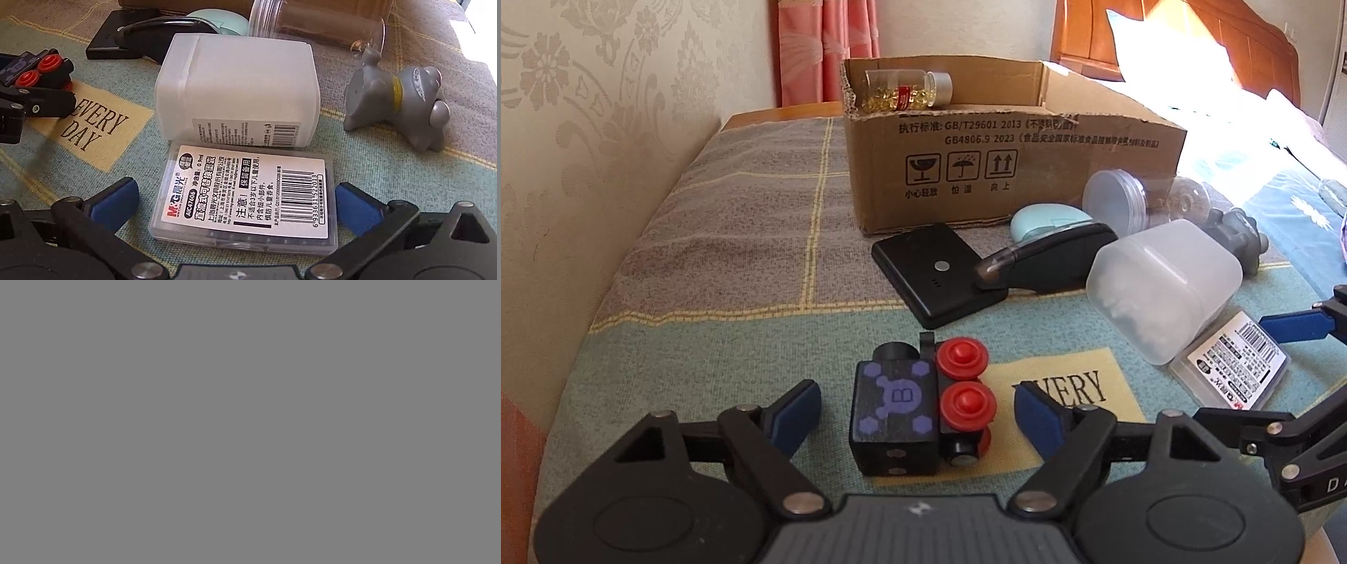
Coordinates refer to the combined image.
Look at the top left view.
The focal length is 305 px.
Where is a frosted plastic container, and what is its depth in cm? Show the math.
Position in the image: (240, 85)
Endpoints: (155, 88), (319, 92)
Size in the image = sqrt((319 - 155)^2 + (92 - 88)^2) = 164 px
Physical size: about 8.1 cm
Distance from the camera = focal length * physical size / size in the image = 305 * 8.1 / 164 = 15.1 cm
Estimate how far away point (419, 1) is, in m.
0.335
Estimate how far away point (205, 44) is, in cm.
16.9
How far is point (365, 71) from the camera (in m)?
0.165
